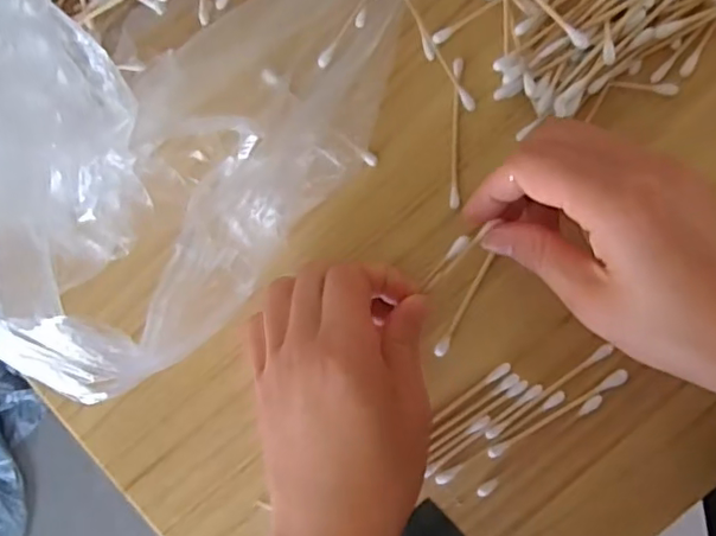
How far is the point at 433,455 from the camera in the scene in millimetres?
323

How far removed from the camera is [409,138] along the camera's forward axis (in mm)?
325

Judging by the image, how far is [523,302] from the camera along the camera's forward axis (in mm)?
318

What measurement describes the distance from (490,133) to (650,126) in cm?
7.1

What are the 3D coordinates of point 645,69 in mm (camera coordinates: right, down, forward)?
(130, -90, 304)

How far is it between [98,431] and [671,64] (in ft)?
1.107

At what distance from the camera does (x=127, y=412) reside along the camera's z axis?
353 mm

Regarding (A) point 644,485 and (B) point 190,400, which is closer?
(A) point 644,485

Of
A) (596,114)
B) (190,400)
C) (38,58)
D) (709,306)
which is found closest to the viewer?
(709,306)

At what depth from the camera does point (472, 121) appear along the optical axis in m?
0.320

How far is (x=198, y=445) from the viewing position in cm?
34.7

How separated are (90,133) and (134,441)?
0.166 metres

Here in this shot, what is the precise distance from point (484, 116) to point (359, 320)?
11.9 cm

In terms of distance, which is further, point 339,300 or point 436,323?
point 436,323

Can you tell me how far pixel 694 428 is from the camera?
297 mm

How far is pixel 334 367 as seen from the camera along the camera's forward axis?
0.262m

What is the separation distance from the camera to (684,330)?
229 millimetres

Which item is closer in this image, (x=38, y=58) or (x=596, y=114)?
(x=38, y=58)

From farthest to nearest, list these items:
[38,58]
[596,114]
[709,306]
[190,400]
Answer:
[190,400] → [596,114] → [38,58] → [709,306]

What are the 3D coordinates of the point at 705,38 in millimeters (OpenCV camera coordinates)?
(155, -102, 299)

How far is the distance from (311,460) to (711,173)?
0.218m

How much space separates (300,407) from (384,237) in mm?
98

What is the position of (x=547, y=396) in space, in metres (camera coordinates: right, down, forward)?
(0.089, 0.060, 0.314)
